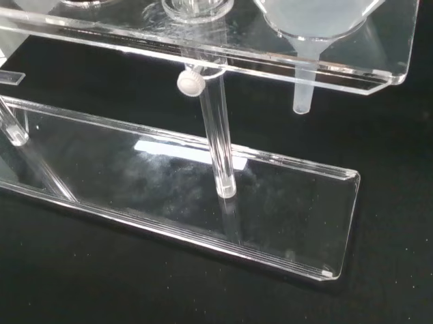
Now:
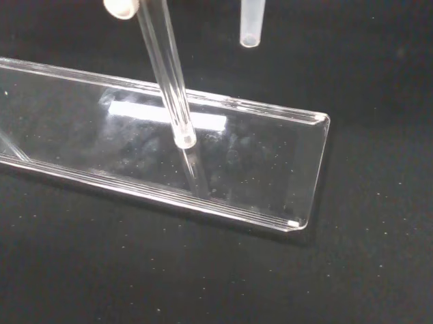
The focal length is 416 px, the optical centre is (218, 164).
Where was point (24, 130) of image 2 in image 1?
[80, 175]
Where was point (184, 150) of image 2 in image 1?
[225, 199]
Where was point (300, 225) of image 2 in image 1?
[333, 275]
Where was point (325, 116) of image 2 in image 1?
[356, 173]
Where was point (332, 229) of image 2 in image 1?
[364, 280]
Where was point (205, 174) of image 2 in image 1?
[243, 223]
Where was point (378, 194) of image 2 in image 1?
[407, 249]
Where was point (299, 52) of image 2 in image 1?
[330, 112]
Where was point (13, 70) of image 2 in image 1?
[71, 121]
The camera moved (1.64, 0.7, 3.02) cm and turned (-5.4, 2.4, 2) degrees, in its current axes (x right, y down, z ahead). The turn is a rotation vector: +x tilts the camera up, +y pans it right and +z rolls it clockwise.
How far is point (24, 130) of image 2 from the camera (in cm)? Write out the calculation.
Same point in image 1: (80, 175)
Lens distortion: small
With the camera's turn undone = (80, 175) rotated by (5.4, -2.4, -2) degrees = (60, 141)
Parallax in x = 60 − 24 = 36 px
Pixels from centre = 60 − 218 = -158 px
Depth = (focal length × move right − pixels from centre × move ahead) / parallax = (416 × 1.64 − (-158) × 3.02) / 36 = (682.24 − (-477.16)) / 36 = 1159.4 / 36 = 32.2 cm
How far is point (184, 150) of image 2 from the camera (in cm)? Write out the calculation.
Same point in image 1: (225, 199)
Lens distortion: small
With the camera's turn undone = (225, 199) rotated by (5.4, -2.4, -2) degrees = (208, 160)
Parallax in x = 208 − 184 = 24 px
Pixels from centre = 208 − 218 = -10 px
Depth = (focal length × move right − pixels from centre × move ahead) / parallax = (416 × 1.64 − (-10) × 3.02) / 24 = (682.24 − (-30.2)) / 24 = 712.44 / 24 = 29.7 cm
